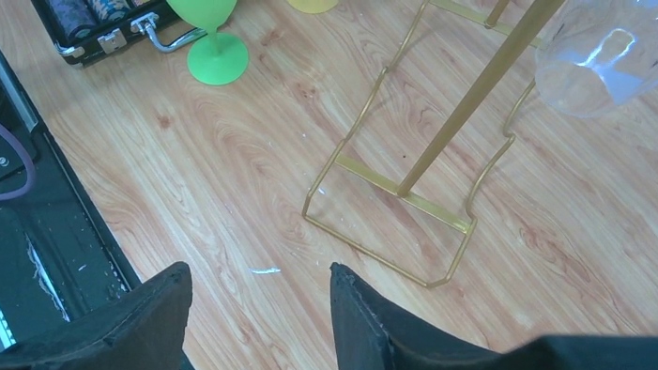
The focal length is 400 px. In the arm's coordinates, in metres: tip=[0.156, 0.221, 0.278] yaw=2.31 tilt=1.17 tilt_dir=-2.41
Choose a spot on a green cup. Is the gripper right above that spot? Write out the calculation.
Green cup: pixel (218, 52)
Going straight down, the gripper lands at: (269, 317)
Gap right in the image ≈ -0.060 m
Gap up in the image ≈ 0.312 m
Image right, in the arm's axes = (cos(yaw), sin(yaw)) = (cos(2.31), sin(2.31)) = (-0.674, 0.739)
Image up, in the arm's axes = (-sin(yaw), cos(yaw)) = (-0.739, -0.674)
Move = gap right * image right + gap up * image up = -0.060 * (-0.674, 0.739) + 0.312 * (-0.739, -0.674) = (-0.190, -0.255) m
Goal = tip + move = (0.156, 0.221) + (-0.190, -0.255) = (-0.034, -0.034) m
Distance to move = sqrt((-0.190)^2 + (-0.255)^2) = 0.318 m
Lined up (within 0.02 m)? 0.318 >= 0.02, so no
